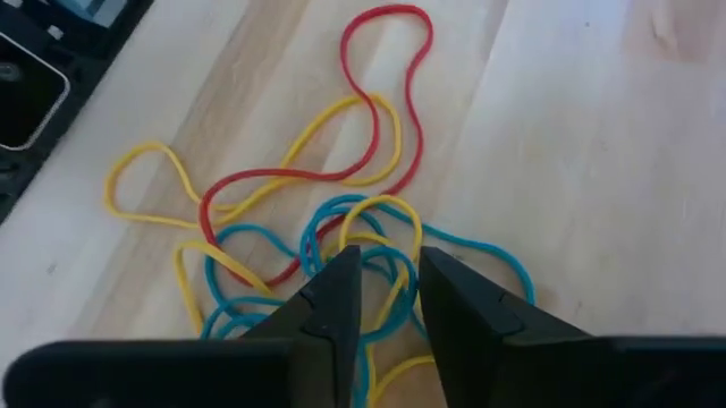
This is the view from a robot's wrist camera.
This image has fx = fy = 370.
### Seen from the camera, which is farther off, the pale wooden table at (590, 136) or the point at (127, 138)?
I'd go with the point at (127, 138).

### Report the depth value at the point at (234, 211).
14.3 centimeters.

